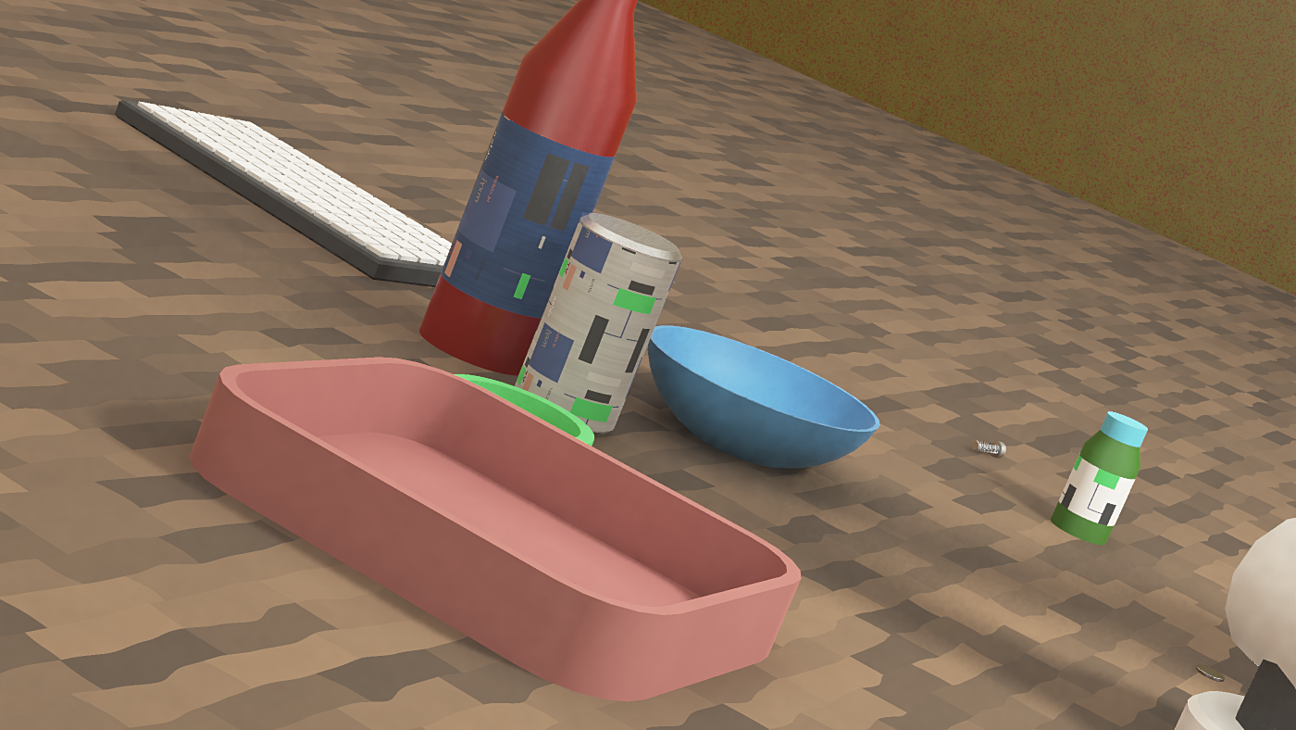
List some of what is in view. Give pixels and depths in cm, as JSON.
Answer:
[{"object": "tray", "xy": [507, 500], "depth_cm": 135.9}, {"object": "bolt", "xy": [990, 447], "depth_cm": 193.7}]

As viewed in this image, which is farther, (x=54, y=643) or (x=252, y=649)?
(x=252, y=649)

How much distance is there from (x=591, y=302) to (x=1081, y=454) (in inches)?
17.53

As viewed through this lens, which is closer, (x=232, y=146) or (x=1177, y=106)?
(x=232, y=146)

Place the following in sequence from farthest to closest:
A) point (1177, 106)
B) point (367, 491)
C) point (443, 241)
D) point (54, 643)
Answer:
point (1177, 106), point (443, 241), point (367, 491), point (54, 643)

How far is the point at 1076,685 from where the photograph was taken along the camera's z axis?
1449 mm

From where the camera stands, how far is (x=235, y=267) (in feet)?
5.30

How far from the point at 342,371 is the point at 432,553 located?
198mm

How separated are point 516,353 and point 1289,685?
0.53 m

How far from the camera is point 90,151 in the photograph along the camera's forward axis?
1764 mm

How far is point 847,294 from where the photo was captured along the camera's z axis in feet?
7.82

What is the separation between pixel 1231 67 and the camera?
3910 millimetres

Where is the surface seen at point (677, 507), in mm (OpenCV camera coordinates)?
(15, 73, 1335)

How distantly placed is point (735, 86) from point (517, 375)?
2082 mm

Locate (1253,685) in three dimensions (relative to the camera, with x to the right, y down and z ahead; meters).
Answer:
(0.321, 0.170, 1.368)

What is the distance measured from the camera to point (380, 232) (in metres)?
1.79

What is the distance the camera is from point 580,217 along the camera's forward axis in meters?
1.61

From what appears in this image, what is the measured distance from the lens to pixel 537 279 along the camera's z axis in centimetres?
160.5
